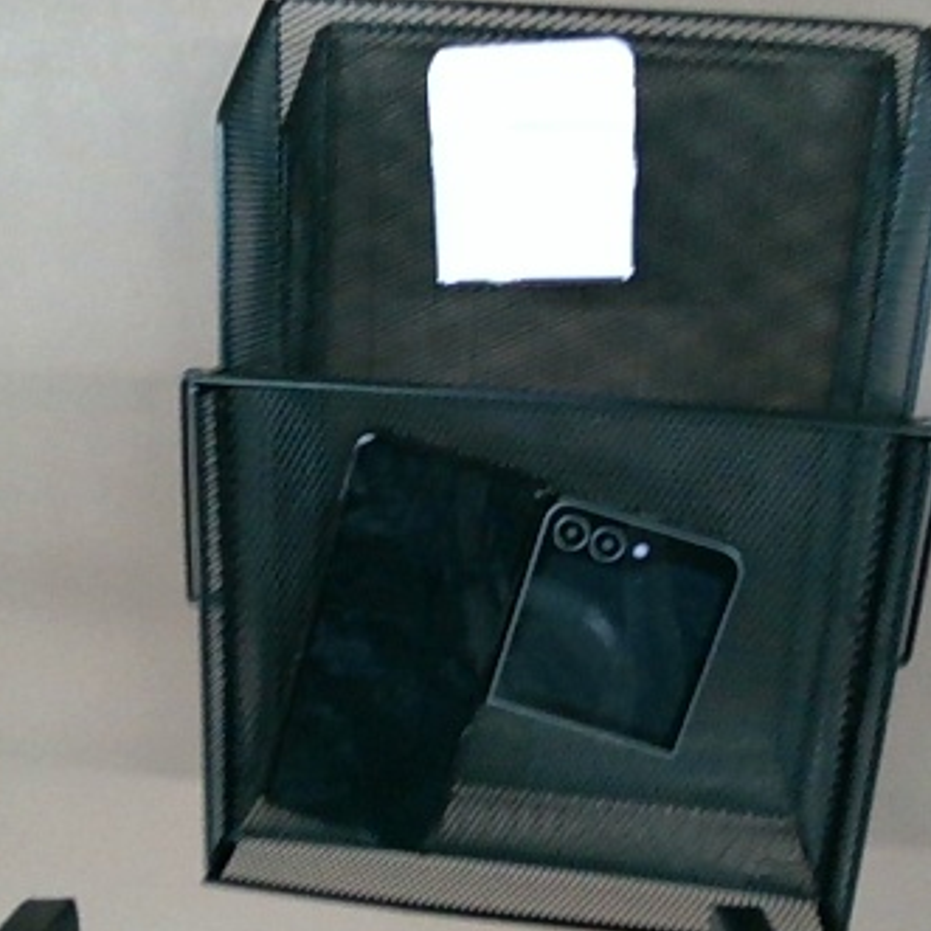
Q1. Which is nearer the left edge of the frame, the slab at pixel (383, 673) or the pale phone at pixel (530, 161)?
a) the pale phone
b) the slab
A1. b)

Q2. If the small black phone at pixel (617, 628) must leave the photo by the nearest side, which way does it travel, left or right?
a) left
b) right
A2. b)

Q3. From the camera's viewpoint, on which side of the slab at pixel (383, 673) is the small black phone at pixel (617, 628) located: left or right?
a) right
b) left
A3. a)

